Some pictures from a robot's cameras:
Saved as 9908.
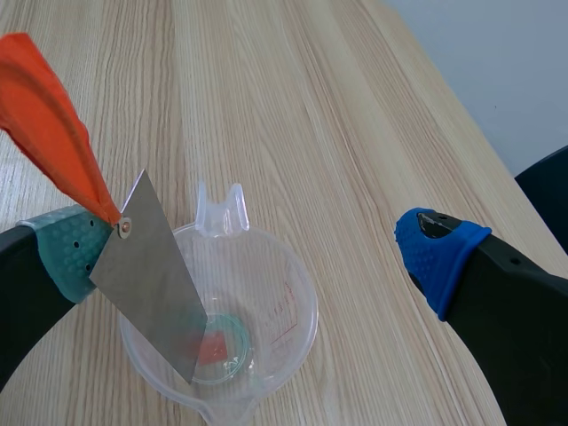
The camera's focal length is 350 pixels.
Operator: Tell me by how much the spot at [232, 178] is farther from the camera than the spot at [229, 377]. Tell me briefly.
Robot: I'd say 93 mm.
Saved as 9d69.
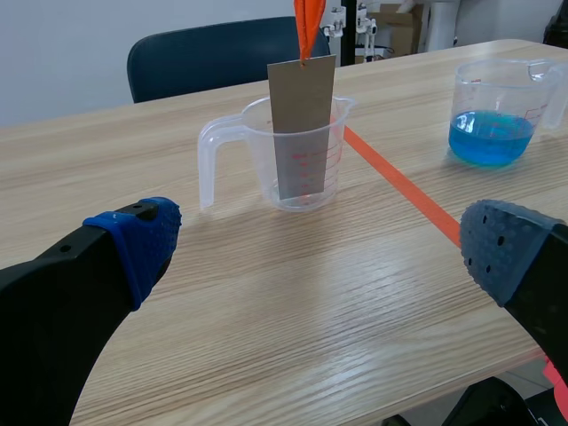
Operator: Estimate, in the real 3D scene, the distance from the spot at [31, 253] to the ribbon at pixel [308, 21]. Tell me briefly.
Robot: Around 301 mm, point to point.
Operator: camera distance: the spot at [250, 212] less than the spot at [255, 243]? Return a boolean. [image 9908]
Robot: False
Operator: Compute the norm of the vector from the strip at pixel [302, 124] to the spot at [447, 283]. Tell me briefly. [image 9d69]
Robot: 156 mm
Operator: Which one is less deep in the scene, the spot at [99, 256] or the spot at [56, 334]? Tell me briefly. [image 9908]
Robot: Should be the spot at [99, 256].
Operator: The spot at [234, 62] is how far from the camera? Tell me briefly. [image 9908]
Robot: 420 mm, roughly.
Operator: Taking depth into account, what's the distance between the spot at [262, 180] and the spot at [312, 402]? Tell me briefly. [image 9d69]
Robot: Around 184 mm.
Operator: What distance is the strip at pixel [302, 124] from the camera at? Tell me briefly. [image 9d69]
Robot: Roughly 258 mm from the viewpoint.
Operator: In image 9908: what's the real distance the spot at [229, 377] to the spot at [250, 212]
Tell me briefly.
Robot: Somewhere around 133 mm.
